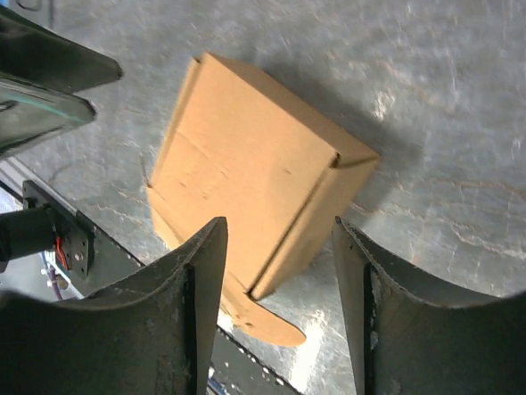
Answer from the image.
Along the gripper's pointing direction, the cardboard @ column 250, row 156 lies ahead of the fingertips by 0.051 m.
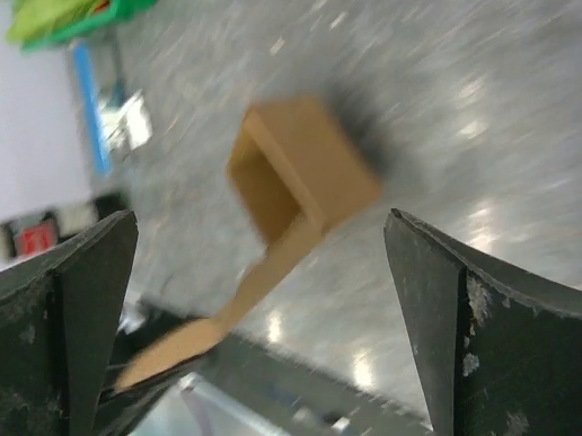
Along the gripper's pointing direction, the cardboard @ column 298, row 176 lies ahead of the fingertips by 0.105 m.
